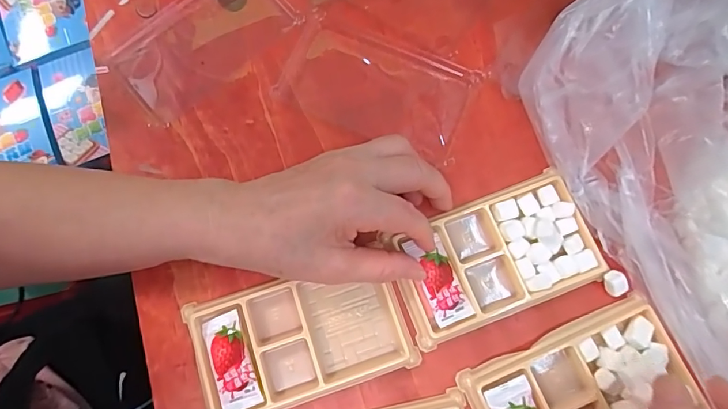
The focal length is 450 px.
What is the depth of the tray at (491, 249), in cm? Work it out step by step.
Endpoints: (403, 298), (585, 223)
Physical span ≈ 13.3 cm
Span in the image = √((585 − 403)² + (298 − 223)²) = 197 px
Depth = focal length × physical span / span in the image = 450 × 13.3 / 197 = 30.4 cm
